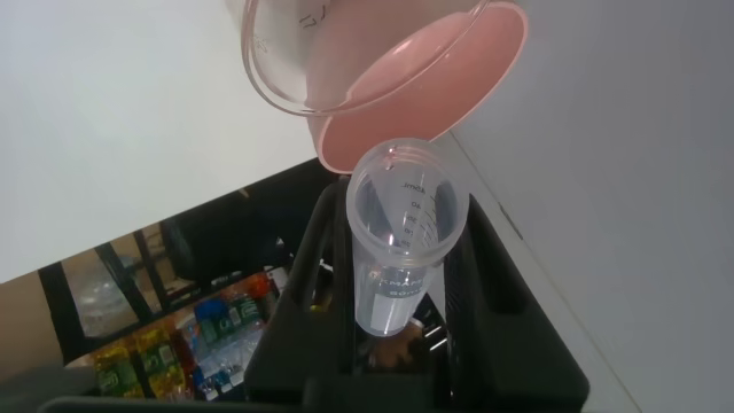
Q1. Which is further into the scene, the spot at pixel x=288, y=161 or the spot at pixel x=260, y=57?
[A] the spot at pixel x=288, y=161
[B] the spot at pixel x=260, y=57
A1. [A]

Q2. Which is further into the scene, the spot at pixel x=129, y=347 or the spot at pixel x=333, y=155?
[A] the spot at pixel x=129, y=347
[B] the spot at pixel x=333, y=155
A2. [A]

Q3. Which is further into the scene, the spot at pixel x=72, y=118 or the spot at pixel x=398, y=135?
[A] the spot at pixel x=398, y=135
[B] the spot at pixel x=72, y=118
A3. [A]

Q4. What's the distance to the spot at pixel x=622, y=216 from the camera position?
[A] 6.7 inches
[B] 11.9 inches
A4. [B]

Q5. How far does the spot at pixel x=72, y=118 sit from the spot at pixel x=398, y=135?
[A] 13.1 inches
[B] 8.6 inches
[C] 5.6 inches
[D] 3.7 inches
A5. [B]

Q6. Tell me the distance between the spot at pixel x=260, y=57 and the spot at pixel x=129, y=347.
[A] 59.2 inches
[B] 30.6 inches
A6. [B]

